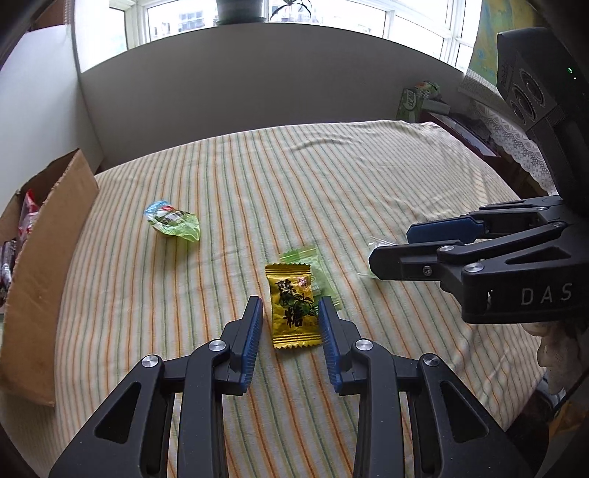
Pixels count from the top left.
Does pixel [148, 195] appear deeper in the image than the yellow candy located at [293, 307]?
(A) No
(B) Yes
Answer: B
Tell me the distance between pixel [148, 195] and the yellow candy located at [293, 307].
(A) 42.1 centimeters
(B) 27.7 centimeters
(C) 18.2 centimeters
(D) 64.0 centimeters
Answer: C
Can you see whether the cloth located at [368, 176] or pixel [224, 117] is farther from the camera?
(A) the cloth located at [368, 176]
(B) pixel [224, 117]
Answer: B
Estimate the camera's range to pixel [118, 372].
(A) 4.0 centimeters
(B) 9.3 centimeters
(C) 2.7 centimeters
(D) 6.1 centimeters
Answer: B
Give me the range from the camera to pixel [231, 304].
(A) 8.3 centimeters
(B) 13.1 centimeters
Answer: B
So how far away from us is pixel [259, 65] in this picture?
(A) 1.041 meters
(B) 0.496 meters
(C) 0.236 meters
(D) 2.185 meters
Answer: B
